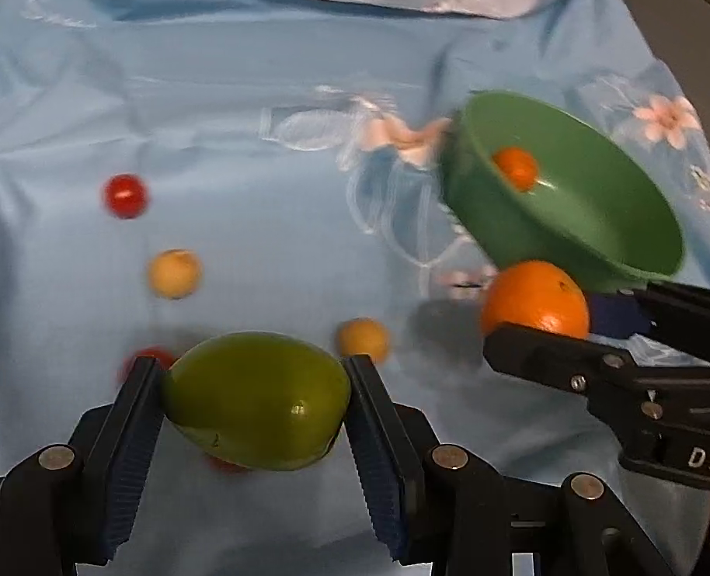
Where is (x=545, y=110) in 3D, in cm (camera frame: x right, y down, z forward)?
(17.6, -15.0, 38.2)

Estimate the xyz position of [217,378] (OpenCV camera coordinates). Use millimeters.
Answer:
(-30, 21, 103)

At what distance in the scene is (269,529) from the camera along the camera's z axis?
18.7 cm

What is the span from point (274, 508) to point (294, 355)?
0.122 metres

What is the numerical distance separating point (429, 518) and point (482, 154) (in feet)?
0.807

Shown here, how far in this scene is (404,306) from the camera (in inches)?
11.16

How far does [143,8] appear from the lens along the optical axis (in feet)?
1.398

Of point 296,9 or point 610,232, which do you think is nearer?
point 610,232

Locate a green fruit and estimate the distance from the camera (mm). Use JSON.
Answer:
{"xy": [258, 400], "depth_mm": 99}

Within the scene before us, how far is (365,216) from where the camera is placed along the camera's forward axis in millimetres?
329

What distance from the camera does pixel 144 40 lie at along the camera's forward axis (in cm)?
40.3

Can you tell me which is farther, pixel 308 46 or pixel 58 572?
pixel 308 46

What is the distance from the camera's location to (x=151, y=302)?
23.7 cm

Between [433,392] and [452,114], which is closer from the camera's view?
[433,392]

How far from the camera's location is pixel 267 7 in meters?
0.515

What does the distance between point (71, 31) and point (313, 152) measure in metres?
0.307

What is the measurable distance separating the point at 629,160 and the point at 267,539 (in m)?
0.399

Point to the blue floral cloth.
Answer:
(27, 99)

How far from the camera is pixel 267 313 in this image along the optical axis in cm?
25.8
